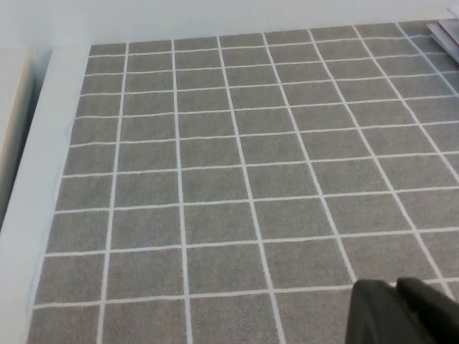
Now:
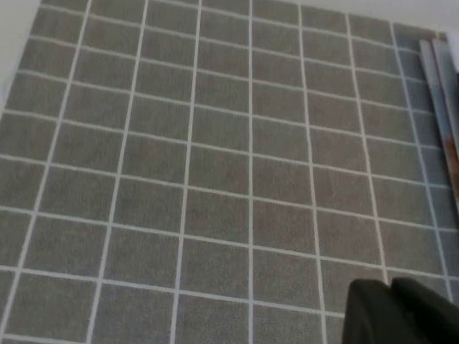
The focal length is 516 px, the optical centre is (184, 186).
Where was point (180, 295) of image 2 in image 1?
[264, 243]
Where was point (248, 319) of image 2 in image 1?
[339, 251]
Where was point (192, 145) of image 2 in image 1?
[241, 136]
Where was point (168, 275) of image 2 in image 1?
[248, 231]
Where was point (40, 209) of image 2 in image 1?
[115, 205]
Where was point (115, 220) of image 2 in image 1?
[185, 201]
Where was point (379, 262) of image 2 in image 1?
[457, 184]
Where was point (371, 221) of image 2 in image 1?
[436, 156]
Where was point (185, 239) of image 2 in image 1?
[255, 202]
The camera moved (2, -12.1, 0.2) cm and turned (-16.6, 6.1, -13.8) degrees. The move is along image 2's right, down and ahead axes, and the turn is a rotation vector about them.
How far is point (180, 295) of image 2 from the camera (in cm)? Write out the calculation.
In image 1: (264, 243)
Lens distortion: small
Corrected for the turn = (264, 243) rotated by (16.6, -6.1, 13.8) degrees = (211, 105)
Disparity in y = 105 − 295 = -190 px
Pixels from centre = 105 − 186 = -81 px
Depth = (focal length × move down − pixels from centre × move ahead) ÷ disparity = (516 × (-12.1) − (-81) × 0.2) ÷ (-190) = (-6243.6 − (-16.2)) ÷ (-190) = -6227.4 ÷ (-190) = 32.8 cm
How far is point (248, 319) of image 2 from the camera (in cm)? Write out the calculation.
In image 1: (339, 251)
Lens distortion: small
Corrected for the turn = (339, 251) rotated by (16.6, -6.1, 13.8) degrees = (279, 130)
Disparity in y = 130 − 319 = -189 px
Pixels from centre = 130 − 186 = -56 px
Depth = (focal length × move down − pixels from centre × move ahead) ÷ disparity = (516 × (-12.1) − (-56) × 0.2) ÷ (-189) = (-6243.6 − (-11.2)) ÷ (-189) = -6232.4 ÷ (-189) = 33.0 cm
